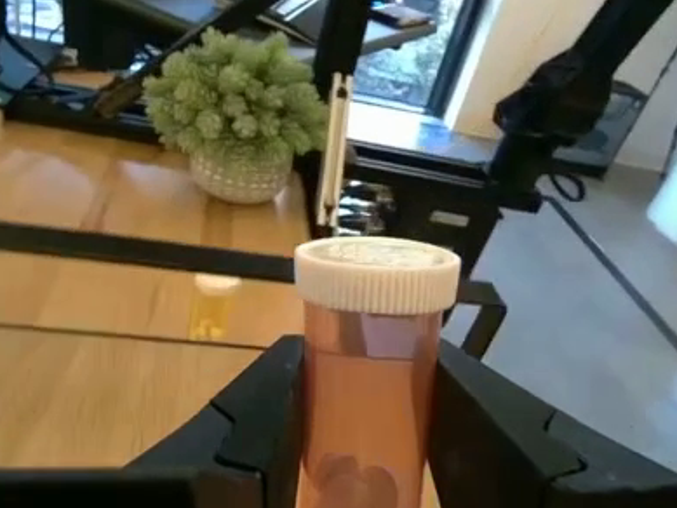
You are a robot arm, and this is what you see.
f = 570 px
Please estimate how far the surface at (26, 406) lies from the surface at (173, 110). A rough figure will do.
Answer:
around 28 centimetres
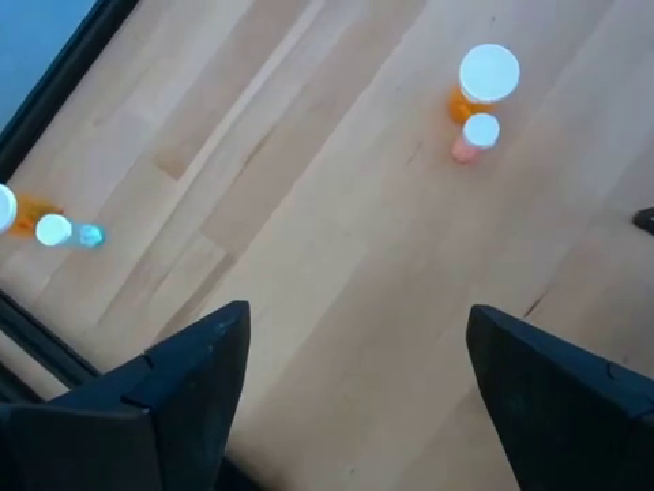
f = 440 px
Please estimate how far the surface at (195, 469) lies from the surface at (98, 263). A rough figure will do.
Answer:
around 40 centimetres
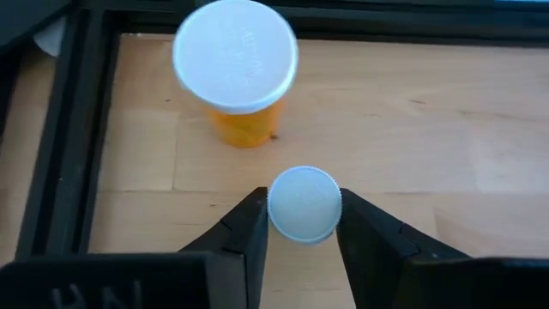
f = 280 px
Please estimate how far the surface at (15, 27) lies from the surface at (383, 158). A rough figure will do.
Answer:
around 21 centimetres
